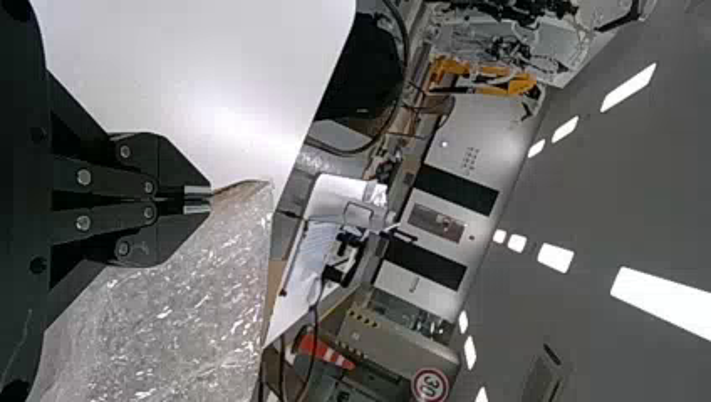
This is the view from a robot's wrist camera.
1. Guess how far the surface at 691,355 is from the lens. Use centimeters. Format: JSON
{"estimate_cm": 211}
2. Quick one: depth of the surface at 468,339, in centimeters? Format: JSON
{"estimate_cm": 774}
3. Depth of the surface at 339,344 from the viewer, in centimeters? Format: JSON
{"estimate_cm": 805}
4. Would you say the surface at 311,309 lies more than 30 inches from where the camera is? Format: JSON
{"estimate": true}
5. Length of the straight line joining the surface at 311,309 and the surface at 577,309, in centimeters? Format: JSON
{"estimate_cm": 334}
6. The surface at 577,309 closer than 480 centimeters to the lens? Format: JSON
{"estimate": true}
